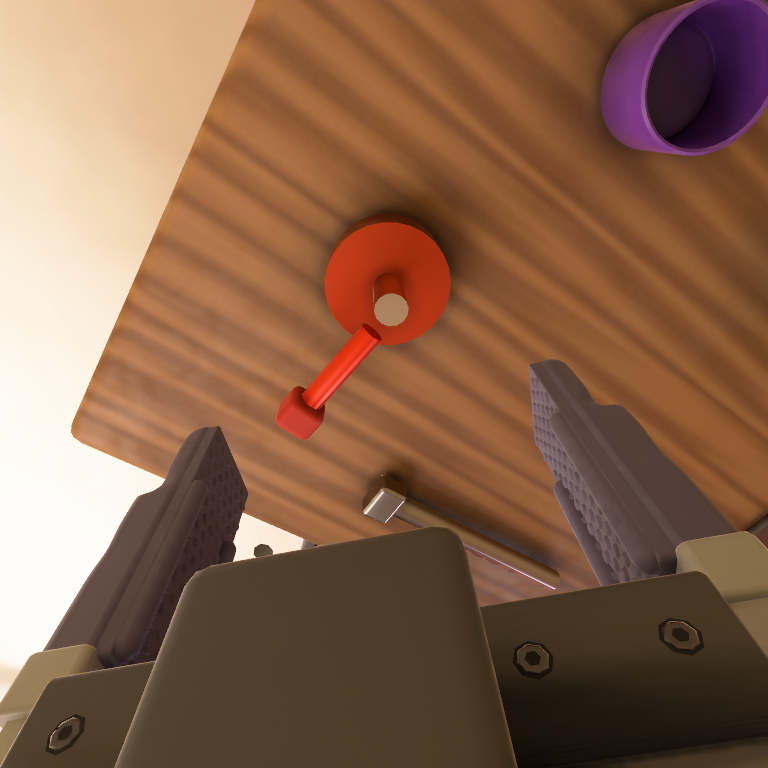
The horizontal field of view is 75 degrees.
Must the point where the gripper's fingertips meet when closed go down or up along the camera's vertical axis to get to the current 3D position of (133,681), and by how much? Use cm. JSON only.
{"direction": "down", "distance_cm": 2.6}

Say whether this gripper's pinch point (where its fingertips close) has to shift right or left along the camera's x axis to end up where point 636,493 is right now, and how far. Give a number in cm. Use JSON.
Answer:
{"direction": "right", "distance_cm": 4.9}

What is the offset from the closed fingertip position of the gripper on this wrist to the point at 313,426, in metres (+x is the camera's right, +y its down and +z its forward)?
(-0.034, 0.006, 0.091)

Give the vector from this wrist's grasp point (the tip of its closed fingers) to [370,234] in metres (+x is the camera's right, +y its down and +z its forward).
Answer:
(-0.006, -0.090, 0.092)

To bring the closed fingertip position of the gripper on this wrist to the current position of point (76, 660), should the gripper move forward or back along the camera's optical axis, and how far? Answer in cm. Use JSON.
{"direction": "back", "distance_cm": 7.2}

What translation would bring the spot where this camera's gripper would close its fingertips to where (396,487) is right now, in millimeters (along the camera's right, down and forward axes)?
(10, 55, 182)

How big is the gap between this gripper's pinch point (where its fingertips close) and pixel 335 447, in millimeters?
186

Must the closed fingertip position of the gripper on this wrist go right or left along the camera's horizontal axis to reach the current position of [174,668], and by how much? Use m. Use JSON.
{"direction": "left", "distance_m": 0.018}

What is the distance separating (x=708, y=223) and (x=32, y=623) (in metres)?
1.984

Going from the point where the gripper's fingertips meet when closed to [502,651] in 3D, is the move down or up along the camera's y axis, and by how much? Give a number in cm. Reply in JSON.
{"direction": "down", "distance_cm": 1.9}

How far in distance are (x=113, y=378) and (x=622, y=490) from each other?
0.302 metres

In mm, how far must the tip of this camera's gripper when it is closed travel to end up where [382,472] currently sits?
199

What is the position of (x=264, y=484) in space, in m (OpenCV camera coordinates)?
(-0.084, 0.071, 0.352)

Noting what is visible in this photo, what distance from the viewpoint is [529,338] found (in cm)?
30.6

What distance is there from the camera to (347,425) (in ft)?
1.087

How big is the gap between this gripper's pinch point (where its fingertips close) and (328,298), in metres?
0.125

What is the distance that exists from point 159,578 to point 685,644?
93 mm

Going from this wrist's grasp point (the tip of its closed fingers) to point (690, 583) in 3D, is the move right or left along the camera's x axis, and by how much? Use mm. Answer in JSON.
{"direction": "right", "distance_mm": 41}

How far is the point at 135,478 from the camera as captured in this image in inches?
51.47

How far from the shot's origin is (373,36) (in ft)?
0.760
